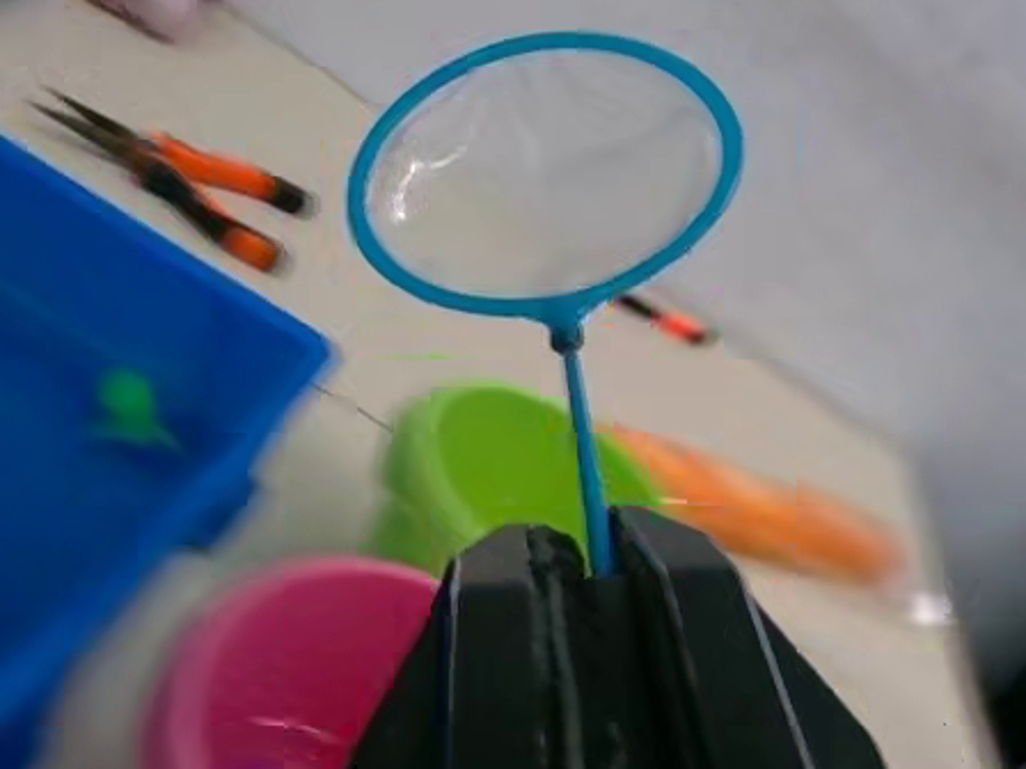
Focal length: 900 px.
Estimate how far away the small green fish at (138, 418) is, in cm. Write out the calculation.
Actual size ≈ 2.9 cm
Edges: (135, 445), (144, 376)
Apparent size = √((144 - 135)² + (445 - 376)²) = 70 px
Depth = focal length · actual size / apparent size = 900 · 2.9 / 70 = 37.3 cm
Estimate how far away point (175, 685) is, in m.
0.205
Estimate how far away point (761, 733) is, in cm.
6.1
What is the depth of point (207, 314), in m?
0.340
